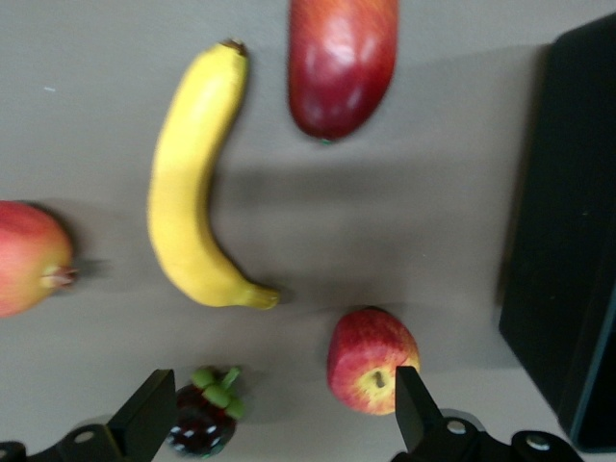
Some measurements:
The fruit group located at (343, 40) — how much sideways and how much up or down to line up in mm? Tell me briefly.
About 27 mm right and 161 mm up.
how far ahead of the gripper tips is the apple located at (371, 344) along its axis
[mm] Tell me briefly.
92 mm ahead.
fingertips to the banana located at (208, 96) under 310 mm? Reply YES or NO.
YES
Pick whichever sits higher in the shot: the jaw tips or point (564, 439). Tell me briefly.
The jaw tips are higher in the shot.
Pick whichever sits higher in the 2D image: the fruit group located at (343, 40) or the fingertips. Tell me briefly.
In the 2D image, the fruit group located at (343, 40) appears higher than the fingertips.
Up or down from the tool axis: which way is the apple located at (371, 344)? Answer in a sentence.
It's down in the gripper's frame.
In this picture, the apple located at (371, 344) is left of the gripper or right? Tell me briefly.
Hmm, right.
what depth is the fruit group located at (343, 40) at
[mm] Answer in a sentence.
Its depth is about 195 mm.
